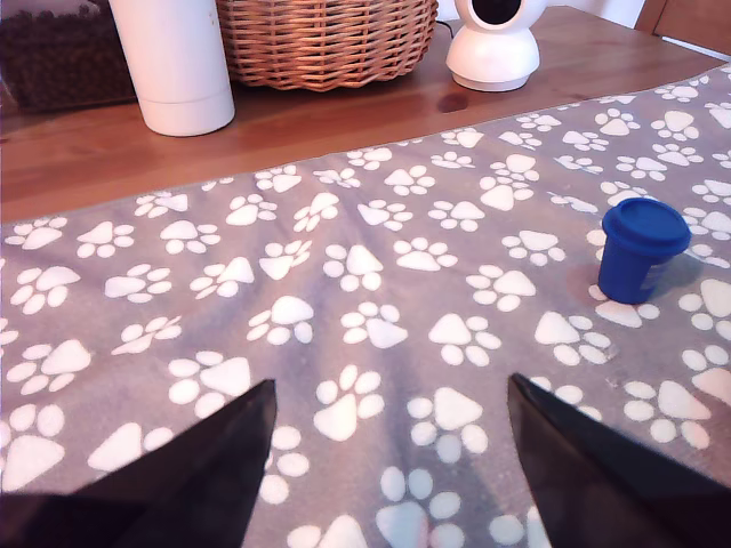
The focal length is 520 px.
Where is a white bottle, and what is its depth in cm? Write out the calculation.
Pixel: (174, 63)
Edge pixels: (130, 72), (224, 55)
Size in the image = sqrt((224 - 130)^2 + (72 - 55)^2) = 96 px
Real size ≈ 6.8 cm
Depth = focal length * real size / size in the image = 520 * 6.8 / 96 = 36.8 cm
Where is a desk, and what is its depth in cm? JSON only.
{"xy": [343, 126], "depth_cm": 41.6}
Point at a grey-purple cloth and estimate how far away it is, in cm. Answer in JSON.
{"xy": [377, 285], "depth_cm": 26.7}
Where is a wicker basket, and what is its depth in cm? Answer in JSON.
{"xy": [331, 40], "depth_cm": 42.3}
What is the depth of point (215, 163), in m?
0.37
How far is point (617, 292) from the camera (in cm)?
25.4
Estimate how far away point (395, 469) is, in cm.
19.1
